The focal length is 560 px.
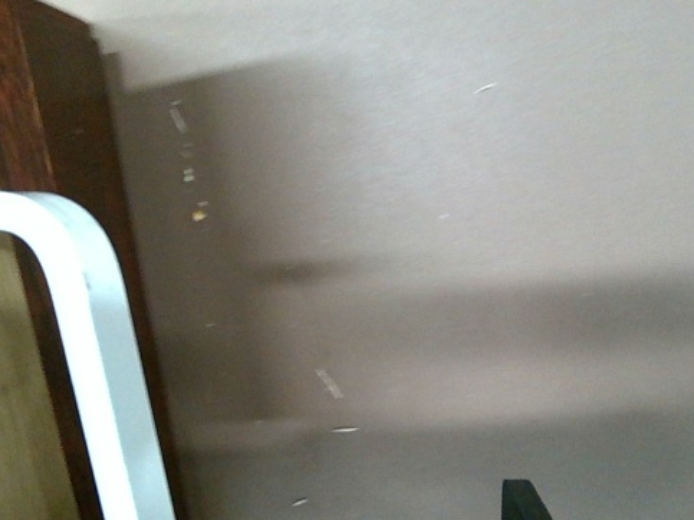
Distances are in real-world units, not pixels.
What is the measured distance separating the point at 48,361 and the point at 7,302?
0.73 inches

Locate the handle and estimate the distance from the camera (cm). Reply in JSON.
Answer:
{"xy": [89, 364], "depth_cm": 11.6}

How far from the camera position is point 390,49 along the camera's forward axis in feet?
0.770

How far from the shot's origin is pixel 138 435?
0.122 meters

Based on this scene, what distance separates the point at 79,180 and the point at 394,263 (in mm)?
134

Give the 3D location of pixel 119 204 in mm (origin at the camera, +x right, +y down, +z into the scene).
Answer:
(-102, -25, 256)

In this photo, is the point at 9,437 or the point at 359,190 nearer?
the point at 9,437

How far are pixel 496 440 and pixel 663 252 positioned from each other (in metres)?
0.108

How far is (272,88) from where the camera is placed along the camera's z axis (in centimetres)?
24.9

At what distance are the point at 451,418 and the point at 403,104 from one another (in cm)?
14.1

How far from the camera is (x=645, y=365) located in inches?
8.91

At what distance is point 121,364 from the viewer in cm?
12.1

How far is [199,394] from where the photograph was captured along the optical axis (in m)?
0.278

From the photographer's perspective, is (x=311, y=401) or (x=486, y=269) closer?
(x=486, y=269)

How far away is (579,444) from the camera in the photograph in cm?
23.7

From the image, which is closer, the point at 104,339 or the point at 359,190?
the point at 104,339

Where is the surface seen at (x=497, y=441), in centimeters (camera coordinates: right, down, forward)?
(6.8, 8.2, 24.6)

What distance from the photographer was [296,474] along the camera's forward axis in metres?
0.272
